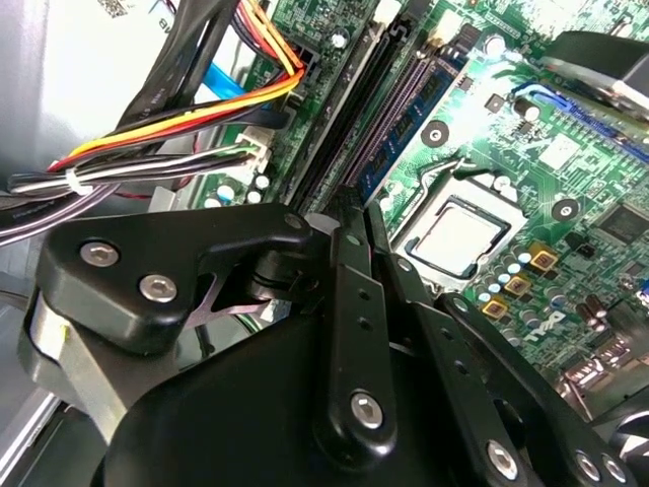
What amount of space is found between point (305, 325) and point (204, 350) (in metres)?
0.198

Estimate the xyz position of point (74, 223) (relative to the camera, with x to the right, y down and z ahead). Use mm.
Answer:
(-48, -3, 77)

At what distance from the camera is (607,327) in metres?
0.222

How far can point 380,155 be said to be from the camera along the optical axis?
0.166 meters

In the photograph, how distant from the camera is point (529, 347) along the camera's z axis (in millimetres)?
237

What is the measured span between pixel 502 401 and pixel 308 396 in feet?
0.193

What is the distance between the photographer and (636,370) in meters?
0.213

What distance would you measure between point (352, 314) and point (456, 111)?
11.5 cm

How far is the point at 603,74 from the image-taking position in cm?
10.0

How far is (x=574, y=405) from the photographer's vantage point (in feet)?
0.766

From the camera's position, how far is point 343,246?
0.387 ft

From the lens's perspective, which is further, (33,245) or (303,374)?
(33,245)

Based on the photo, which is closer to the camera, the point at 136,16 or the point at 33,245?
the point at 136,16

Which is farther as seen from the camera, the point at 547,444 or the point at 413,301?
the point at 413,301

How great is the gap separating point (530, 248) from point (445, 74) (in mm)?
101

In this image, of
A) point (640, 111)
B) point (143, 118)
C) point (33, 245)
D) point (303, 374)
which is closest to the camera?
point (303, 374)

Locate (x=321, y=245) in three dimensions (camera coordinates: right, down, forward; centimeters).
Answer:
(0.0, 0.1, 12.5)

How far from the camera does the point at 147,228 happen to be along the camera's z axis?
8.6 centimetres

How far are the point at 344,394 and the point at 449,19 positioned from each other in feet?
0.408

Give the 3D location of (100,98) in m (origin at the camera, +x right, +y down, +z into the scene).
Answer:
(-0.105, -0.067, 0.188)

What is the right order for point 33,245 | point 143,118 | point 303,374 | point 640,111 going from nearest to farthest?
point 303,374 < point 640,111 < point 143,118 < point 33,245

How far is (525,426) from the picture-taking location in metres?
0.096

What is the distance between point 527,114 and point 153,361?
161mm
